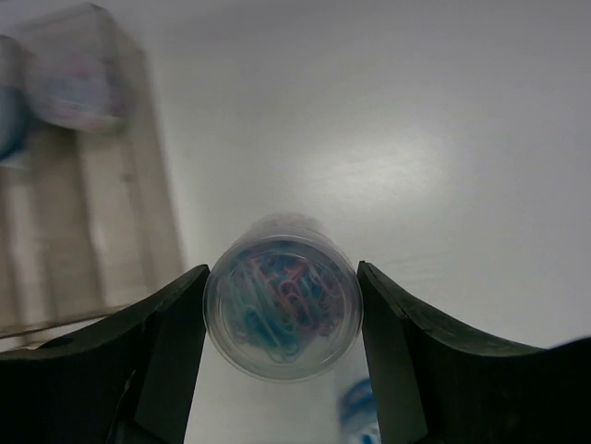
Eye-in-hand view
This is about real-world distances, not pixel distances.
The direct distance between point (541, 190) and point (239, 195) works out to 0.234 m.
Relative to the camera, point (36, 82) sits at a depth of 0.276 m.
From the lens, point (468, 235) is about 0.278 m away.
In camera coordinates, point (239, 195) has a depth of 0.303 m.
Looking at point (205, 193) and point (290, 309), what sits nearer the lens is point (290, 309).
